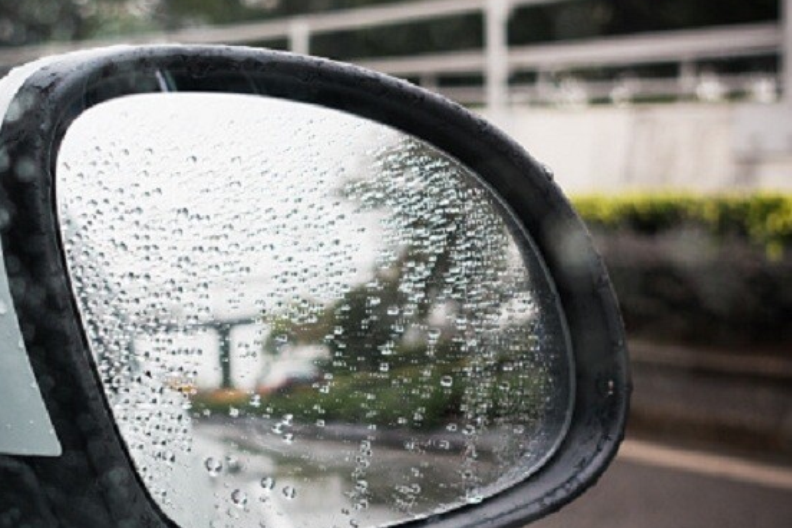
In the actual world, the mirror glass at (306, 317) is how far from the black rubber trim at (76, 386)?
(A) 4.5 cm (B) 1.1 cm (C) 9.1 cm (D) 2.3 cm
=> (C) 9.1 cm
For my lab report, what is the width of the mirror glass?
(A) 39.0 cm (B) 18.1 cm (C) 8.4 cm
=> (B) 18.1 cm
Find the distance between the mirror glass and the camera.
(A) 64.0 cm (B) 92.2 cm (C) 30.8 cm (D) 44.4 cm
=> (A) 64.0 cm
